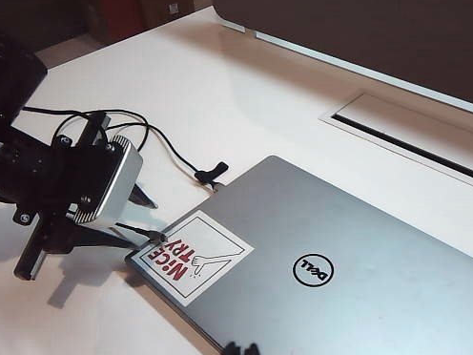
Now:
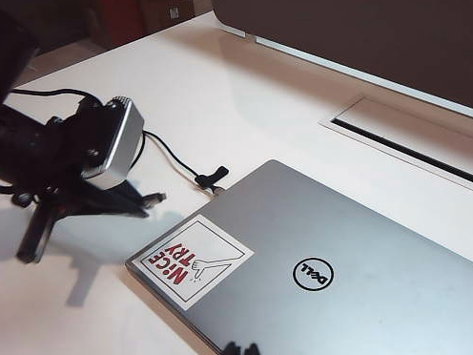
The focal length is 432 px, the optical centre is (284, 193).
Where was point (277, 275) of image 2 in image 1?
[277, 271]
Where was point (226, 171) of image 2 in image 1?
[226, 166]
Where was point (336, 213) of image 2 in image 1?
[336, 209]
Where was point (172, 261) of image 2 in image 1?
[171, 257]
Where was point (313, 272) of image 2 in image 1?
[313, 268]
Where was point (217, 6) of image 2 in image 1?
[217, 3]
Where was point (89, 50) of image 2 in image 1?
[88, 45]
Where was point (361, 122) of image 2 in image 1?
[362, 118]
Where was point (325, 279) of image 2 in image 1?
[325, 275]
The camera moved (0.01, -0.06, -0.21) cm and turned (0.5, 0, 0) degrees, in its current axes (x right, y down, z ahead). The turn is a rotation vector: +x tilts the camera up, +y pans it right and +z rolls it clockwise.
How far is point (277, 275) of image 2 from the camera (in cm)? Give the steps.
Same point in image 1: (277, 271)
Lens distortion: small
Corrected for the turn = (277, 271) rotated by (-0.5, 0, 0) degrees = (277, 275)
Disparity in x = 277 - 277 = 0 px, too small to triangulate
Estimated depth: about 43.1 cm
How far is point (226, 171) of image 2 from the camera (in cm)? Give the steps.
Same point in image 1: (226, 166)
Lens distortion: small
Corrected for the turn = (226, 166) rotated by (-0.5, 0, 0) degrees = (226, 170)
Disparity in y = 170 - 171 = -1 px, too small to triangulate
Estimated depth: about 58.3 cm
